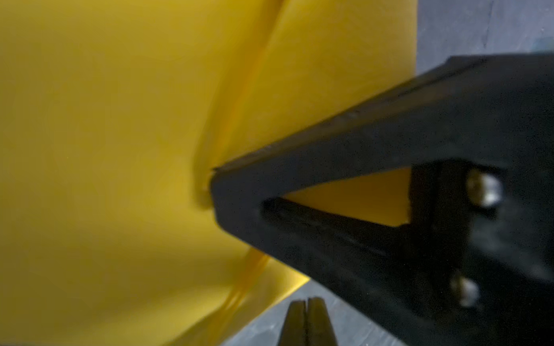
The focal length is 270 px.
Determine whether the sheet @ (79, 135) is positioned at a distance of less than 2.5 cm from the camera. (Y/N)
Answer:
N
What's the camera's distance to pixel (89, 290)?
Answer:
I'd estimate 7.1 cm.
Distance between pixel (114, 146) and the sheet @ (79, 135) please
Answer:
Roughly 0.7 cm in a straight line.
